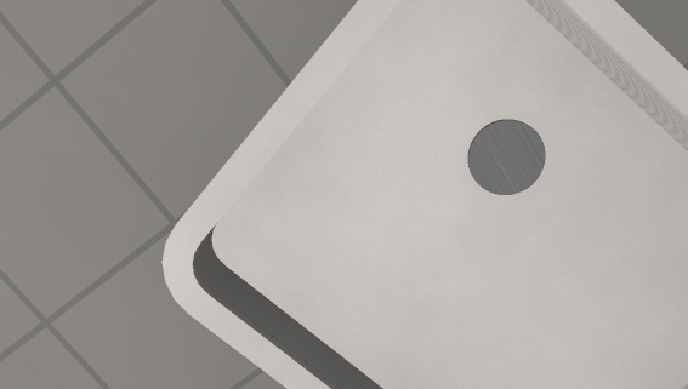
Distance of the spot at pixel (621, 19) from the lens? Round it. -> roughly 15 cm
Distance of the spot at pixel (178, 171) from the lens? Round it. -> roughly 18 cm
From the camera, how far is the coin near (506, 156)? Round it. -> roughly 17 cm
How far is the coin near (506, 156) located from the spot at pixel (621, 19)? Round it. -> roughly 5 cm
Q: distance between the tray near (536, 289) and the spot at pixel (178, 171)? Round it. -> roughly 11 cm
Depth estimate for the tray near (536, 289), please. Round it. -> roughly 18 cm
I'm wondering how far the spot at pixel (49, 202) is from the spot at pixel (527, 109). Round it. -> roughly 14 cm
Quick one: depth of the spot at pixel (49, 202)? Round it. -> roughly 18 cm
